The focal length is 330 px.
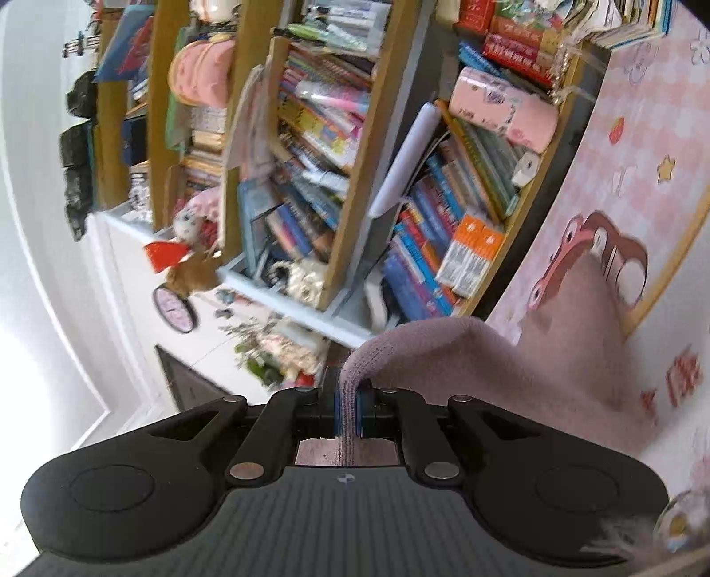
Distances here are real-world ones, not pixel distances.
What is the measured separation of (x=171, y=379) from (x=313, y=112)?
229.5 cm

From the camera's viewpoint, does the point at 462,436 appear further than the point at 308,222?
No

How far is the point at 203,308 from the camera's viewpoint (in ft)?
4.84

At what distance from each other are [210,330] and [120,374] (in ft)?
4.77

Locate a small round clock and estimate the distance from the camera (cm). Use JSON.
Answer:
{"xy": [173, 309], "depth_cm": 158.0}

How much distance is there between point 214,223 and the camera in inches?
31.27

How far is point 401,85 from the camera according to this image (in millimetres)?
525

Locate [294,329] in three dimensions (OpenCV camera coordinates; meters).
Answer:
(-0.124, 0.086, 0.845)

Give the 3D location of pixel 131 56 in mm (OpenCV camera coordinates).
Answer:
(-569, -643, 575)

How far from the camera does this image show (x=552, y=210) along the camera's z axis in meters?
0.41

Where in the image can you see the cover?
[644, 133]

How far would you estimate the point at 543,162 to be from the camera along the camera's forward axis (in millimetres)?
409

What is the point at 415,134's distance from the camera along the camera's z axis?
0.45 meters

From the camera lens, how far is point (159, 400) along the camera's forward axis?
263.7cm

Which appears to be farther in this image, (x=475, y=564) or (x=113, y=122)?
(x=113, y=122)

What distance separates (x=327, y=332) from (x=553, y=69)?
714 mm

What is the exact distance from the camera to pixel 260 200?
2.324 ft

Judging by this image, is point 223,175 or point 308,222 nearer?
point 223,175

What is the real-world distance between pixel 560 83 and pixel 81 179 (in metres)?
1.32
